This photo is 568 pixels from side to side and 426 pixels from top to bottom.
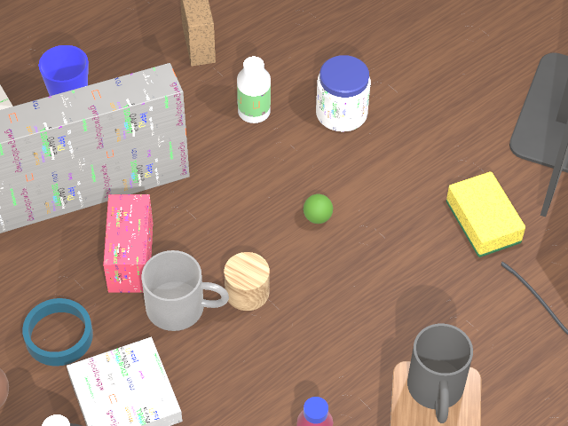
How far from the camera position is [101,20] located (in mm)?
2183

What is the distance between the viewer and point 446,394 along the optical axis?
5.000ft

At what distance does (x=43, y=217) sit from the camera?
76.85 inches

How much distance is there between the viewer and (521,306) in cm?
188.3

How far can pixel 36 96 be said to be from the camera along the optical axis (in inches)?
82.32

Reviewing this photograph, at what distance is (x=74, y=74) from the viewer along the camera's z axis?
2.06m

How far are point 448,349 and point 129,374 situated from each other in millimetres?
438

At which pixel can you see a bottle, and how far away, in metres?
(254, 91), 2.005 metres

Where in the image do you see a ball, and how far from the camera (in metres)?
(318, 209), 1.927 metres

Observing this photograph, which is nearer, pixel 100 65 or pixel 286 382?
pixel 286 382

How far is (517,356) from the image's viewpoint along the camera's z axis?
183.8 centimetres

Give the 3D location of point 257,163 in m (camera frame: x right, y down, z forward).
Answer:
(-0.039, -0.073, 2.021)

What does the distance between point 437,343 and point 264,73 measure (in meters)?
0.58

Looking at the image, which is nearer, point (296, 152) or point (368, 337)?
point (368, 337)

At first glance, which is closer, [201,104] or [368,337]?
[368,337]

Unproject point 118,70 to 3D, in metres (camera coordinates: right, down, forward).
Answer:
(-0.258, -0.222, 2.123)

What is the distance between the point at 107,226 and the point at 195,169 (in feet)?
0.67

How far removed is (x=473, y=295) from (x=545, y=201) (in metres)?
0.17

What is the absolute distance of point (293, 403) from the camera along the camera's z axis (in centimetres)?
179.3
